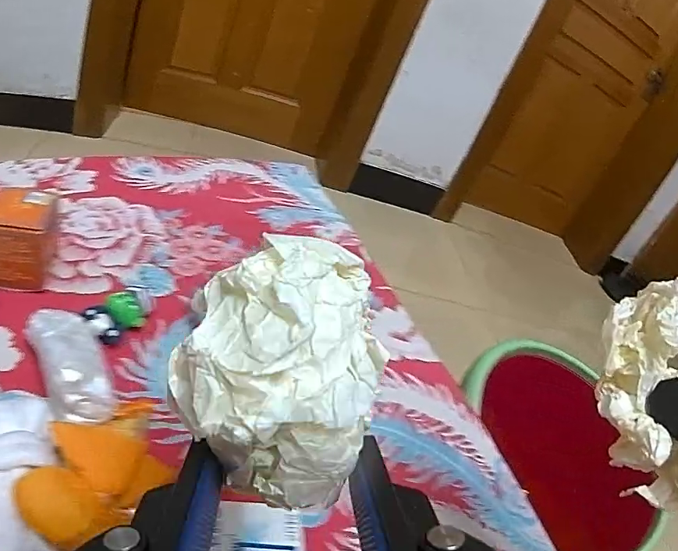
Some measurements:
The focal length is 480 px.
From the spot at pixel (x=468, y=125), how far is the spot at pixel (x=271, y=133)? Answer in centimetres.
72.4 cm.
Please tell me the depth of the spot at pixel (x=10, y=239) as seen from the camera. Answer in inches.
9.1 in.
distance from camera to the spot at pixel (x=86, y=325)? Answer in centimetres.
23.1 cm.
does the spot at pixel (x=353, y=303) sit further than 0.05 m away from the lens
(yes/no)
Yes.
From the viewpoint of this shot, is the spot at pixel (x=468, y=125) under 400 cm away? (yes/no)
Yes.
